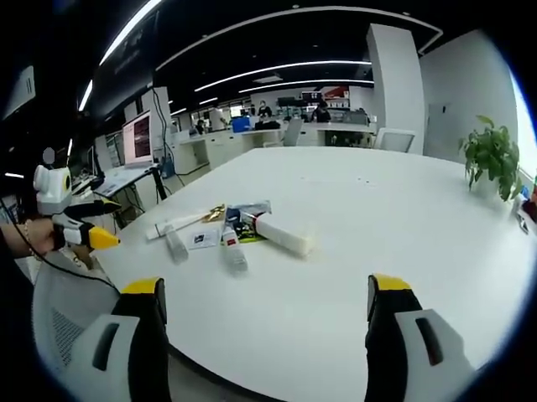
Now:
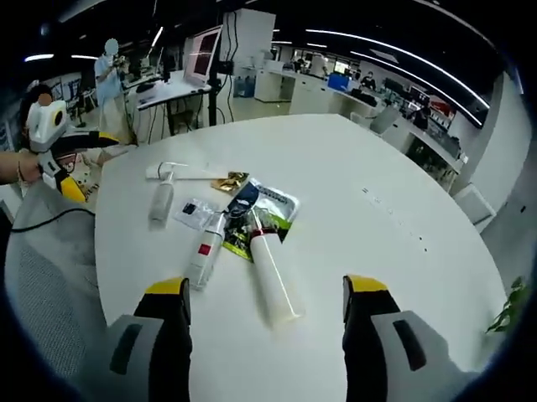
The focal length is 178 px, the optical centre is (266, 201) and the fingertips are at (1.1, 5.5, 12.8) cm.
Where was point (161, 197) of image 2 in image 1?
[175, 238]
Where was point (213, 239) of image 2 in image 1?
[232, 235]
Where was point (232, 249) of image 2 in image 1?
[247, 241]
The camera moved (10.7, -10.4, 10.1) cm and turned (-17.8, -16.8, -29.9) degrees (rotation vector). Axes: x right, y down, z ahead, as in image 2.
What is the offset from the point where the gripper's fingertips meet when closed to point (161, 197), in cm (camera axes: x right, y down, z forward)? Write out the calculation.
In image 1: (175, 238)
Lens distortion: large, but it has little effect on this depth
Without the rotation = (175, 238) rotated by (17.8, 16.8, 29.9) degrees = (239, 150)
Disparity in x = 239 - 161 = 78 px
Pixels from centre = 239 - 266 = -27 px
Depth = (focal length * move right - pixels from centre * move ahead) / disparity = (178 * 10.7 - (-27) * 10.1) / 78 = (1904.6 - (-272.7)) / 78 = 2177.3 / 78 = 27.9 cm
Right of the camera ≈ -18.8 cm
Down from the camera ≈ -0.7 cm
Offset = (right, down, depth) - fingertips = (-18.8, -0.7, 27.9) - (1.1, 5.5, 12.8) = (-19.9, -6.2, 15.1) cm
Between the fingers? no
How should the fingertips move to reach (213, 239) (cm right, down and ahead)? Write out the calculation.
In image 1: (232, 235)
Lens distortion: small
Without the rotation = (232, 235) rotated by (17.8, 16.8, 29.9) degrees = (285, 173)
Disparity in x = 285 - 213 = 72 px
Pixels from centre = 285 - 266 = 19 px
Depth = (focal length * move right - pixels from centre * move ahead) / disparity = (178 * 10.7 - 19 * 10.1) / 72 = (1904.6 - 191.9) / 72 = 1712.7 / 72 = 23.8 cm
Right of the camera ≈ -7.4 cm
Down from the camera ≈ 5.3 cm
Offset = (right, down, depth) - fingertips = (-7.4, 5.3, 23.8) - (1.1, 5.5, 12.8) = (-8.5, -0.2, 11.0) cm
Between the fingers? no
